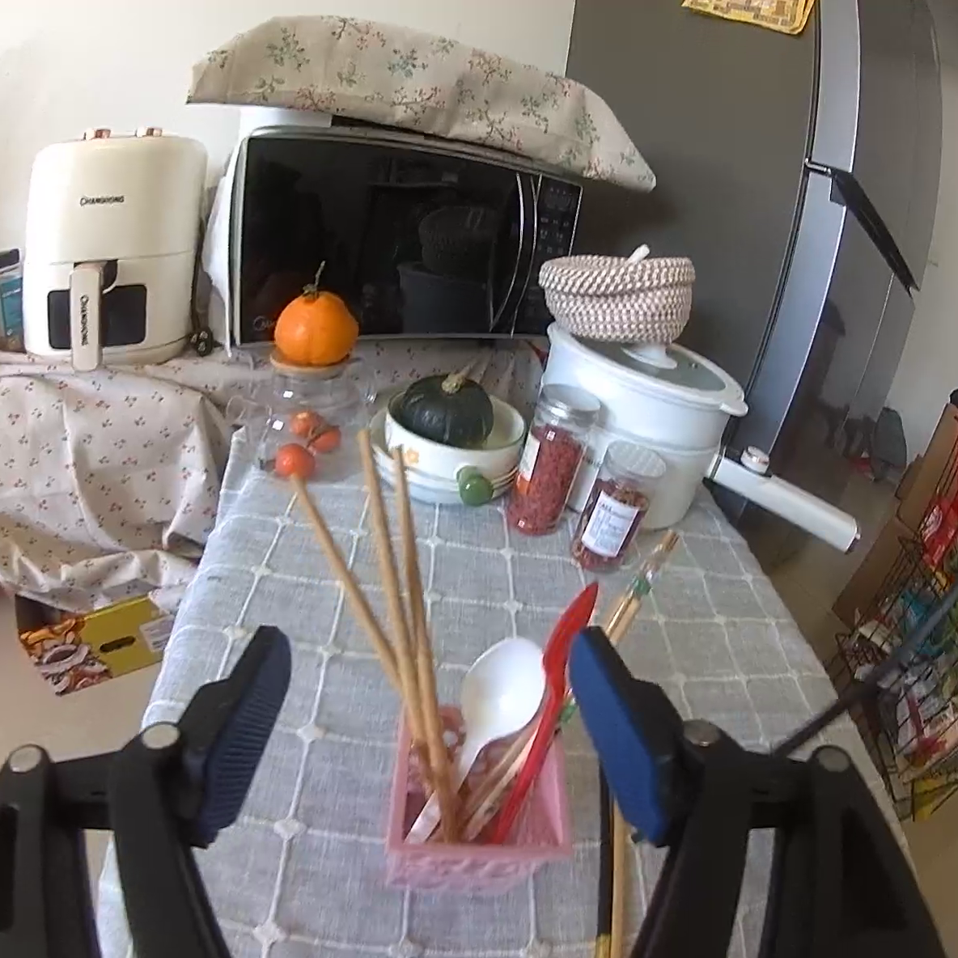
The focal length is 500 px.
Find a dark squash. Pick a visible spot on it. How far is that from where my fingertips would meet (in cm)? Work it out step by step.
Where the fingertips would meet: pixel (427, 639), depth ≈ 13.1 cm
Dark squash: pixel (447, 410), depth ≈ 49.4 cm
Ahead = object depth - fingertip depth = 49.4 - 13.1 = 36.3 cm
Right of the fingertips ≈ 2.0 cm
Down from the fingertips ≈ -13.4 cm
Total distance = √(ahead² + right² + down²) = √(36.3² + 2.0² + (-13.4)²) = 38.7 cm
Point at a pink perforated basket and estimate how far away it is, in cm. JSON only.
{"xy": [541, 834], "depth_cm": 18.4}
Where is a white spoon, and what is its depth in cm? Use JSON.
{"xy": [501, 692], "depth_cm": 20.7}
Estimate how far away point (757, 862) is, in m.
0.220
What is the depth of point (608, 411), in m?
0.451
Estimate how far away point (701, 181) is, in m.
0.544
